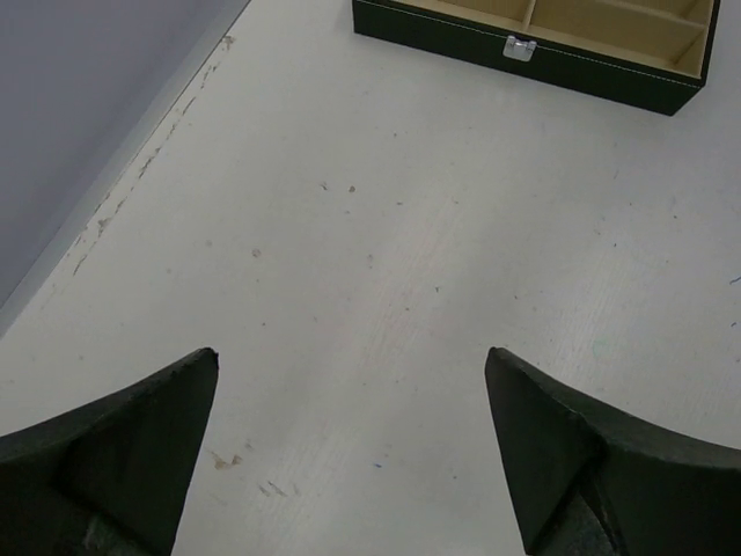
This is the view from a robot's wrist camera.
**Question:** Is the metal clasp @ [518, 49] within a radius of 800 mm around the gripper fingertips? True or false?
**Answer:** true

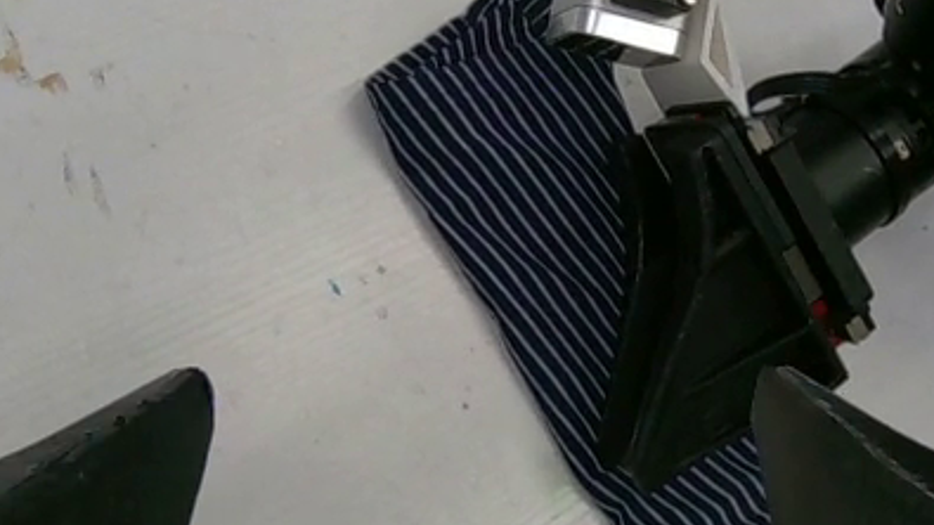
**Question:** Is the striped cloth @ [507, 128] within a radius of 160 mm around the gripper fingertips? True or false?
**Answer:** false

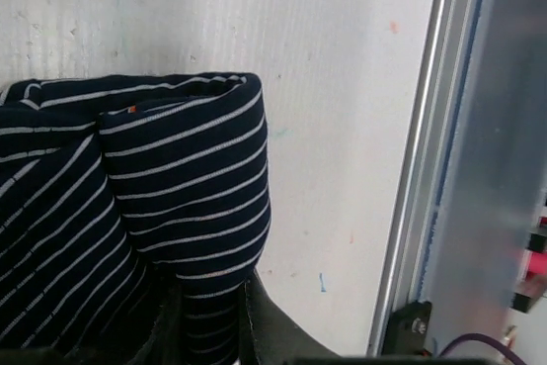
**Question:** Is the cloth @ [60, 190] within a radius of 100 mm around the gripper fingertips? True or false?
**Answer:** true

